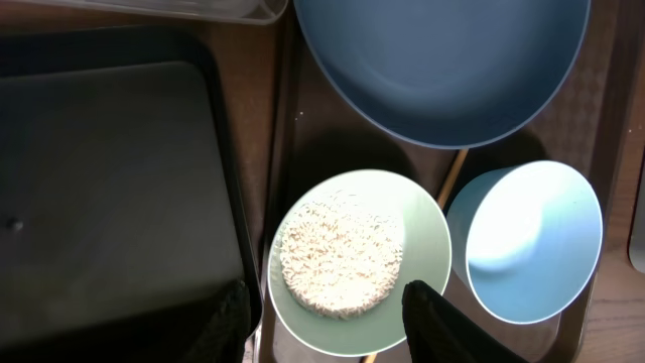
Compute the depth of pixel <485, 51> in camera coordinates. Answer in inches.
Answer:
9.9 inches.
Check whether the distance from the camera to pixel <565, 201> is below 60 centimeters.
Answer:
Yes.
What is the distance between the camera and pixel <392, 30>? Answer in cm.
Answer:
23.4 centimeters.
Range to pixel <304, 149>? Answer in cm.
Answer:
23.0 centimeters.
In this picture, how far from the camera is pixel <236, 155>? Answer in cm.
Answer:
22.0 centimeters.
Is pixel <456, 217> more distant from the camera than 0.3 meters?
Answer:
No.
